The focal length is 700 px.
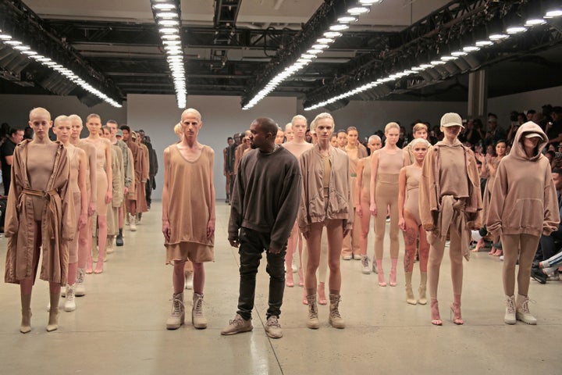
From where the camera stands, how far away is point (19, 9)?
10242mm

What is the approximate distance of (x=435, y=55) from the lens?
429 inches

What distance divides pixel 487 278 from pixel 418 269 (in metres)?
0.83

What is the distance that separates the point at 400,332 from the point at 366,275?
98.4 inches

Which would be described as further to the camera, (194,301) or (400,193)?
(400,193)

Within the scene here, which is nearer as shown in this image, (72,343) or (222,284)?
(72,343)

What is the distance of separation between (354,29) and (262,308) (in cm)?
862

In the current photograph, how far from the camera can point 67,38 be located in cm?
1339

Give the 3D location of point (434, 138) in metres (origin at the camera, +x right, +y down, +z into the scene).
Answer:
(3.71, -1.18, 16.86)

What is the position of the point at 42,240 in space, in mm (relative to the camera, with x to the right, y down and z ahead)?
(-1824, 403, 5336)

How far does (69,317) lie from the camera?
593 cm

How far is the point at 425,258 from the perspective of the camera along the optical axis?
266 inches

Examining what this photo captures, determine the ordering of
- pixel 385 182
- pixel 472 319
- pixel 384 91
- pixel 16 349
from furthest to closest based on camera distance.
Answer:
1. pixel 384 91
2. pixel 385 182
3. pixel 472 319
4. pixel 16 349

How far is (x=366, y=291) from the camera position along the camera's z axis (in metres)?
7.16

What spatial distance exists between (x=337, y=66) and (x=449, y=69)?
591cm

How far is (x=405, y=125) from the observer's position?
2566 cm

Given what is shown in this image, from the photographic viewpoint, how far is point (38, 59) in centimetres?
1163

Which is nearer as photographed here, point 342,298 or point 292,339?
point 292,339

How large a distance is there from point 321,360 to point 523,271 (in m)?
2.22

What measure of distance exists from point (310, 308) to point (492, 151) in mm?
7690

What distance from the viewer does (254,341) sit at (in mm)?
5246

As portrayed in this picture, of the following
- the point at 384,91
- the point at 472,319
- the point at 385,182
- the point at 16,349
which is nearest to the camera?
the point at 16,349

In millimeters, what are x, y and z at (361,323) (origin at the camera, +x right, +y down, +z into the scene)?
(677, 1142, 5848)
